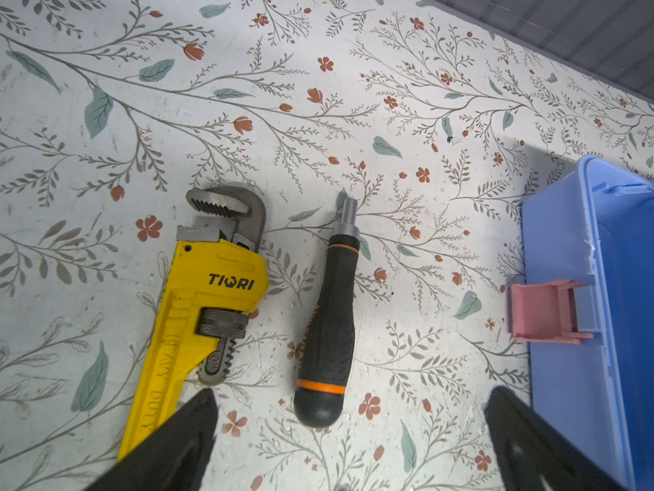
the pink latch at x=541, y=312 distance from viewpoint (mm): 225
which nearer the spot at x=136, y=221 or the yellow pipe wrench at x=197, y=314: yellow pipe wrench at x=197, y=314
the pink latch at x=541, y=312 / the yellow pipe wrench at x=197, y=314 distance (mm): 271
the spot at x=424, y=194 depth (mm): 263
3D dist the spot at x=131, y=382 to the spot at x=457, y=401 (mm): 232
